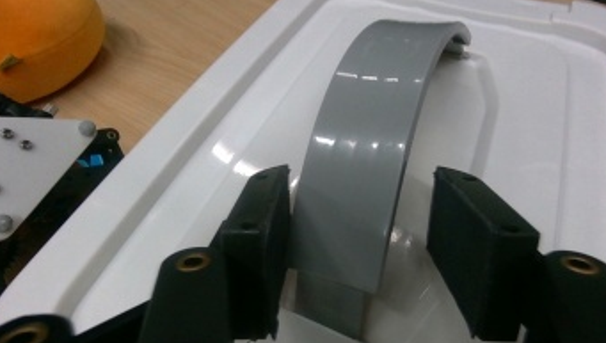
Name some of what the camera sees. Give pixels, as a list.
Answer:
- white lid [560,146]

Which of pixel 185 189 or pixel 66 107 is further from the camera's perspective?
pixel 66 107

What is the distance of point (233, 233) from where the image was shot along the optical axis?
71 mm

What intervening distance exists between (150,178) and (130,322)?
0.112m

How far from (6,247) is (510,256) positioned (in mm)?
198

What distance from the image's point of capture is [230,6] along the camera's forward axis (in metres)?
0.442

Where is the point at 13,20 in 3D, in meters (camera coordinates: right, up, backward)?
(-0.221, 0.115, -0.308)

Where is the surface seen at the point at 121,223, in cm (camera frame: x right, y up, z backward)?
(-7.2, -2.1, -15.7)

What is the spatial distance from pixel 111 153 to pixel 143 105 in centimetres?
12.4

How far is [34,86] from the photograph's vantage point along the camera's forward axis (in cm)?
33.2

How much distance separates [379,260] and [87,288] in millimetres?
111

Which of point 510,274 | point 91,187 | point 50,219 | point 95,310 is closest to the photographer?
point 510,274

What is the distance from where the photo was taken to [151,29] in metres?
0.422

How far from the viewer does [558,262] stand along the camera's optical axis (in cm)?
6.5

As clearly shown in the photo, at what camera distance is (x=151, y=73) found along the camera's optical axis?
1.231 feet

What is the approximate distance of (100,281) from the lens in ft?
0.491

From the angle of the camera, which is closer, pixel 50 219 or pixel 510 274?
pixel 510 274

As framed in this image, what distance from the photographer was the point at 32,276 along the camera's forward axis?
0.145 m
